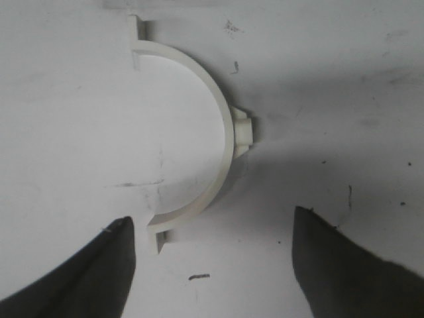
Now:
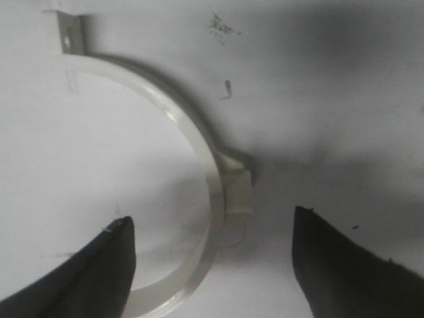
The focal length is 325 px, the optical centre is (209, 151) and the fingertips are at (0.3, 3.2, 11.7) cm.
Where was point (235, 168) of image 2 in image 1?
[241, 116]
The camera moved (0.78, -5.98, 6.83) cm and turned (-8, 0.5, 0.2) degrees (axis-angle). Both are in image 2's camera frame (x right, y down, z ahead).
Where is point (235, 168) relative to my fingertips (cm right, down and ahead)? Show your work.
Same point in image 1: (241, 116)
Lens distortion: small
Without the rotation = (241, 116) rotated by (8, -0.5, -0.2) degrees = (239, 69)
Shift in y = 69 - 168 = -99 px
Pixels from centre = 69 - 151 = -82 px
Depth = (focal length * move down - pixels from centre * move ahead) / shift = (325 * (-5.98) - (-82) * 6.83) / (-99) = (-1943.5 - (-560.06)) / (-99) = -1383.44 / (-99) = 14.0 cm
Right of the camera = (x - centre x) * depth / focal length = (235 - 209) * 14.0 / 325 = 1.1 cm
Down from the camera = (y - centre y) * depth / focal length = (168 - 151) * 14.0 / 325 = 0.7 cm
From the fingertips = (right, down, depth) - fingertips = (1.1, 0.7, 14.0) - (0.3, 3.2, 11.7) = (0.8, -2.5, 2.3) cm
Would the fingertips close on that exact spot? no
